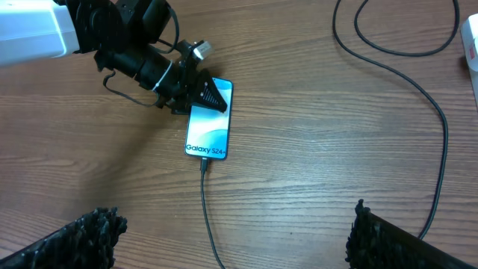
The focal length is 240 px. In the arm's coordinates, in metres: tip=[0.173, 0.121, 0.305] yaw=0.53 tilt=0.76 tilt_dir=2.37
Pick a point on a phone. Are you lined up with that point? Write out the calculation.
Phone: pixel (210, 122)
Where the gripper would land, going straight down: (285, 212)
Offset right in the image ≈ -0.126 m
Offset up in the image ≈ 0.156 m
Image right, in the arm's axes = (cos(yaw), sin(yaw)) = (cos(0.53), sin(0.53)) = (0.863, 0.506)
Image up, in the arm's axes = (-sin(yaw), cos(yaw)) = (-0.506, 0.863)
Move = offset right × image right + offset up × image up = -0.126 × (0.863, 0.506) + 0.156 × (-0.506, 0.863) = (-0.188, 0.071) m
Goal = tip + move = (0.173, 0.121) + (-0.188, 0.071) = (-0.015, 0.192) m
Distance to move = √((-0.188)² + 0.071²) = 0.201 m
Lined up (within 0.02 m)? 0.201 ≥ 0.02, so no
